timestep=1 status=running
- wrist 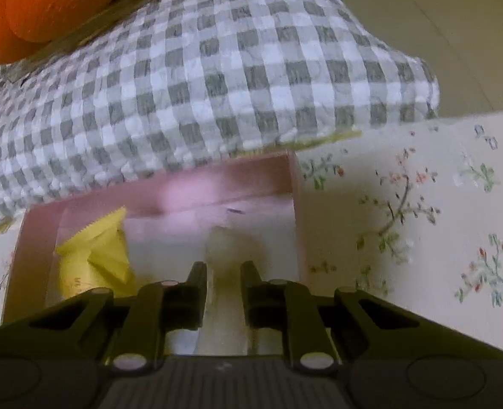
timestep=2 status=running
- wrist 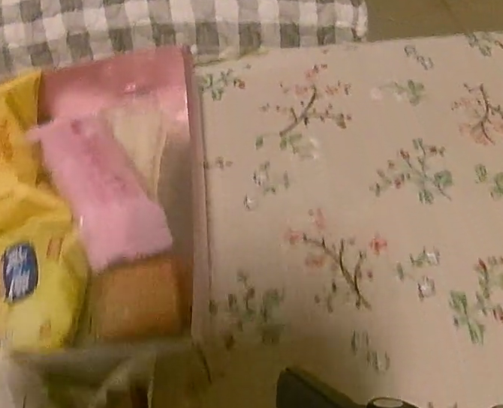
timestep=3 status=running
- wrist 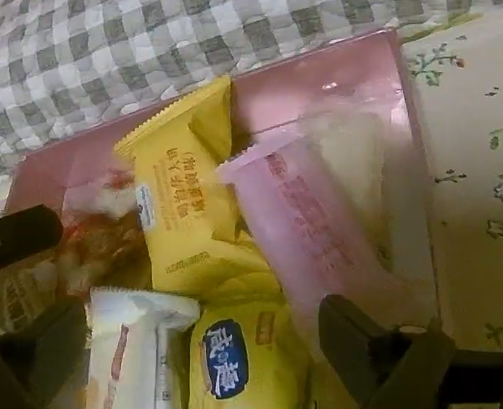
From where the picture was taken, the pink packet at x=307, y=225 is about 0.20 m away.
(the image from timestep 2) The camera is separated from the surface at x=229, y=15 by 0.38 m.
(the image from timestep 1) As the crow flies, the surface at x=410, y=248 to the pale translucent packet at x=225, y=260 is 0.13 m.
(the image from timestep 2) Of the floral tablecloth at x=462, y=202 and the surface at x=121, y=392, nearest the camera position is the surface at x=121, y=392.
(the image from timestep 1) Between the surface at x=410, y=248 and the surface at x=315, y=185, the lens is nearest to the surface at x=410, y=248.
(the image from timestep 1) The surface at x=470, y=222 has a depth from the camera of 0.18 m.
